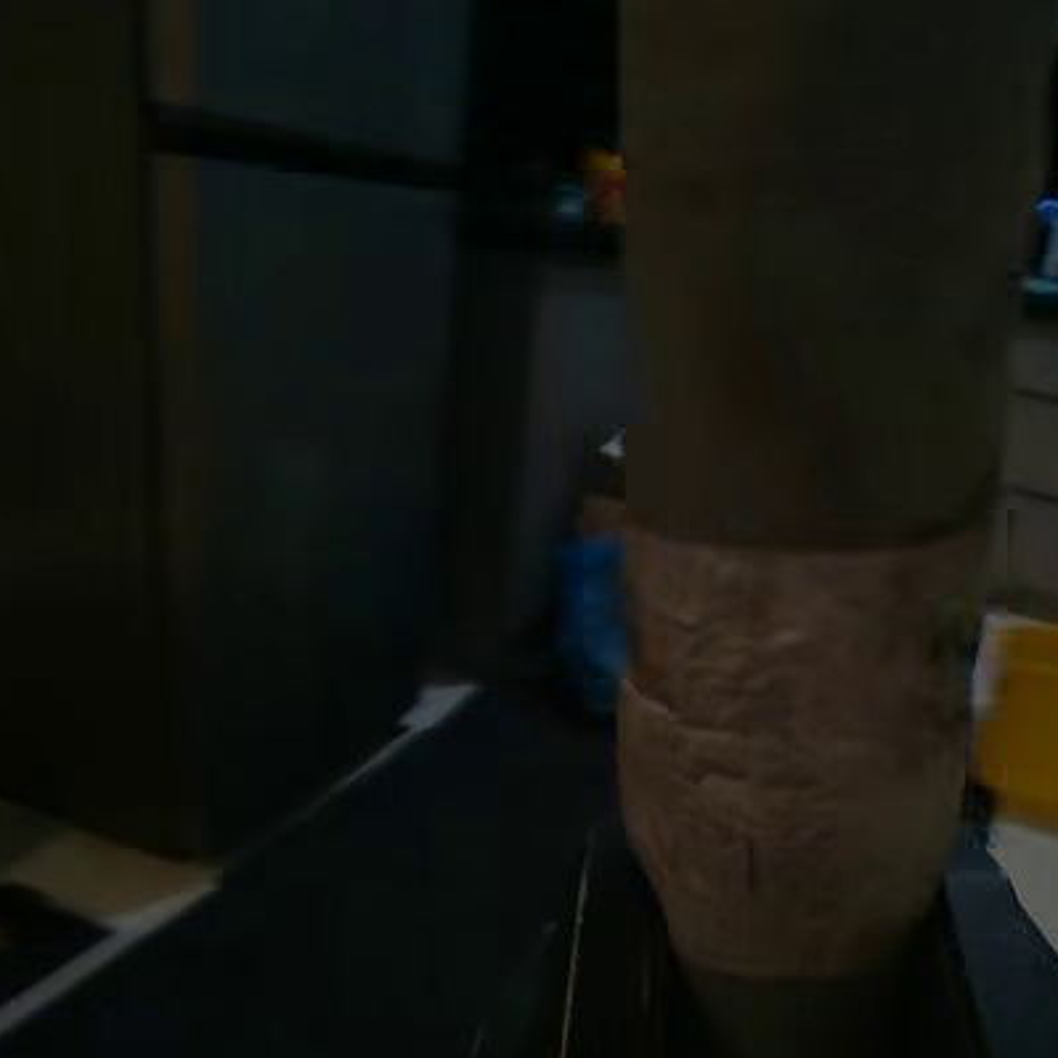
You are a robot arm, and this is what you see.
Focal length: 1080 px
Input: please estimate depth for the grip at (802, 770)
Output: That's 6.6 centimetres.
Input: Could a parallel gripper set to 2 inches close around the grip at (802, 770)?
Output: Yes
